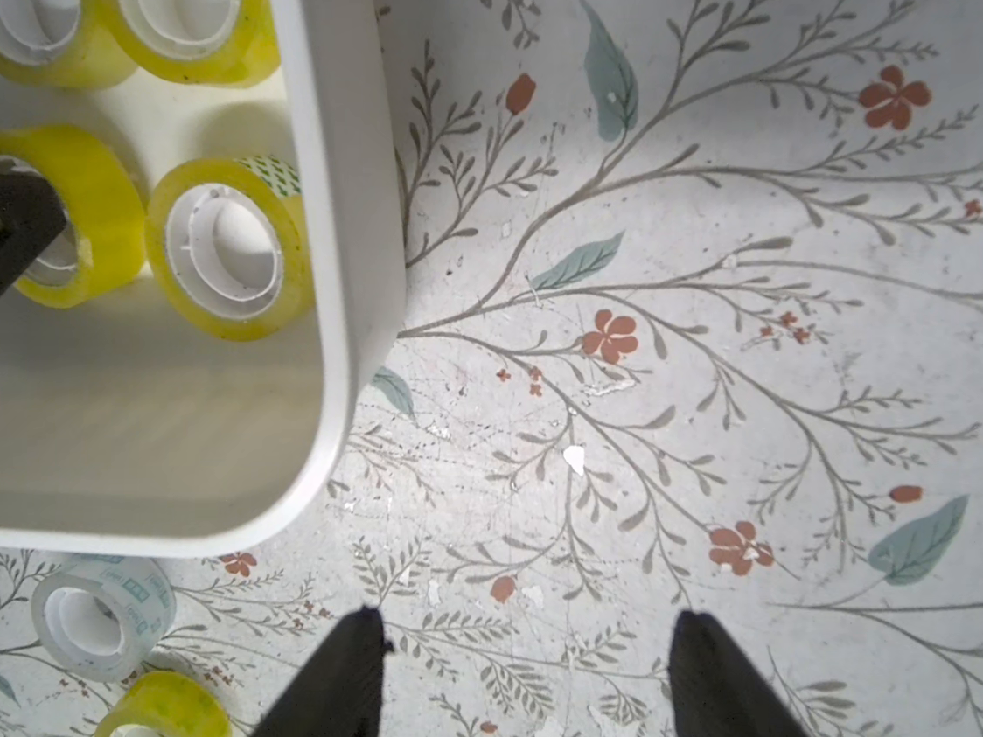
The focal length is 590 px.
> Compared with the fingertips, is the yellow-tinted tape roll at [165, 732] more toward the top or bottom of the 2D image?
Bottom.
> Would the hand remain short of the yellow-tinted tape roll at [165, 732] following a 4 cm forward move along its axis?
Yes.
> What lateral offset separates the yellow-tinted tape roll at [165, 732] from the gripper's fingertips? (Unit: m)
Left 0.147 m.
